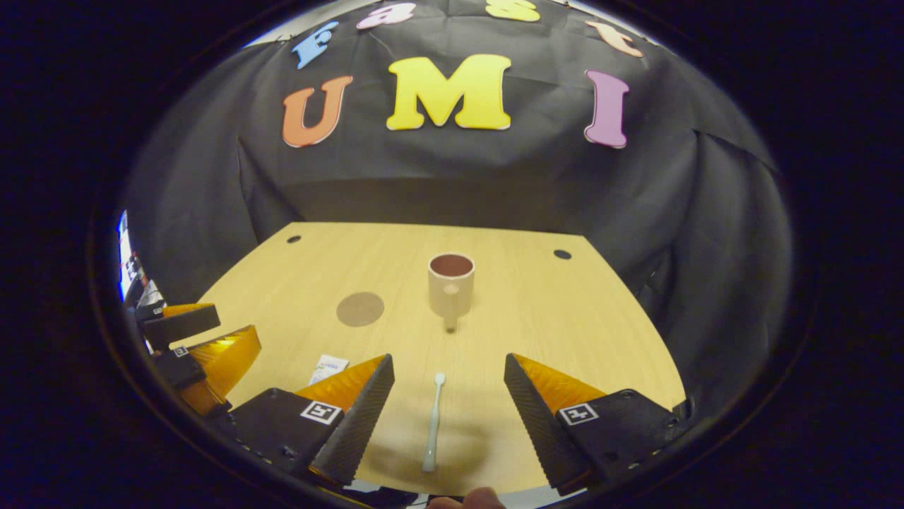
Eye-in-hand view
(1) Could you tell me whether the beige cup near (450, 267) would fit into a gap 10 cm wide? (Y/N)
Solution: Y
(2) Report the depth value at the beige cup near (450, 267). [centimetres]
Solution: Looks like 41.4 cm.
